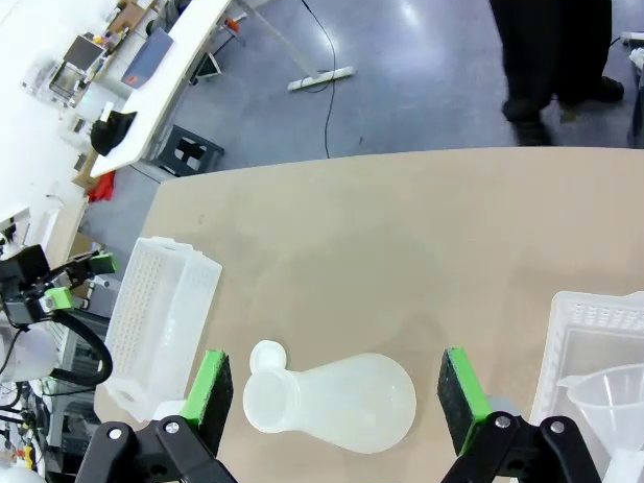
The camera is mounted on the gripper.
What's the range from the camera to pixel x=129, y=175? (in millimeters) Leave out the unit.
3565
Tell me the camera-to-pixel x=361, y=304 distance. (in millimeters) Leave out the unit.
429
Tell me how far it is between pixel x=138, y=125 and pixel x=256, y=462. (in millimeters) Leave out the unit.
1154
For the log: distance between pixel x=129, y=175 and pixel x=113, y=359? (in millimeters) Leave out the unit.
3462
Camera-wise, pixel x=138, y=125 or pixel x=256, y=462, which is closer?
pixel x=256, y=462
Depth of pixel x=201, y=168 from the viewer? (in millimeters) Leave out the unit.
2321
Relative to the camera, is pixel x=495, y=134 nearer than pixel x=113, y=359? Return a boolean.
False
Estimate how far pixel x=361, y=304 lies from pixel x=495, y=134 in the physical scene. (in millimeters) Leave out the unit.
1208
